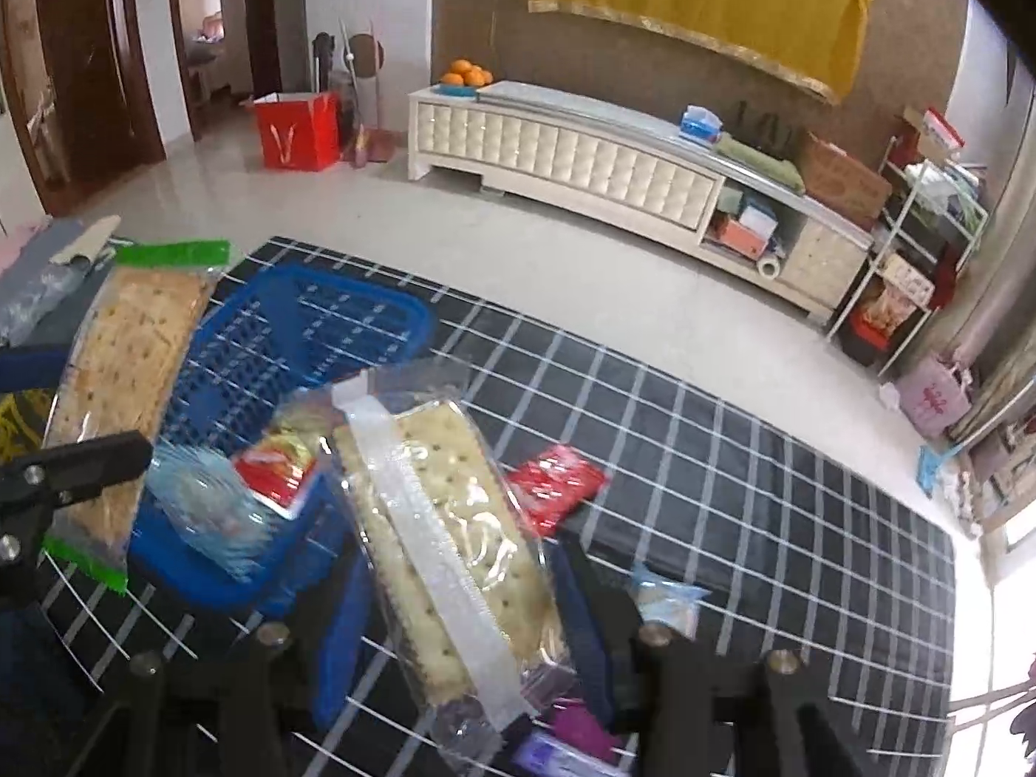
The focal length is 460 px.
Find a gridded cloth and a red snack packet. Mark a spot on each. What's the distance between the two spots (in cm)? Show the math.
Gridded cloth: pixel (812, 563), depth ≈ 33.6 cm
Red snack packet: pixel (549, 483), depth ≈ 37.3 cm
Gap in the image plane ≈ 28.7 cm
Depth gap = 37.3 − 33.6 = 3.7 cm
Straight-line distance = √(gap in the image plane² + depth gap²) = √(28.7² + 3.7²) = 28.9 cm
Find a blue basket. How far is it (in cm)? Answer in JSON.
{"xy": [298, 327], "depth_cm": 38.5}
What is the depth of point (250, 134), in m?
2.049
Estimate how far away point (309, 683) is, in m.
0.066
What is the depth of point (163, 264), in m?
0.124
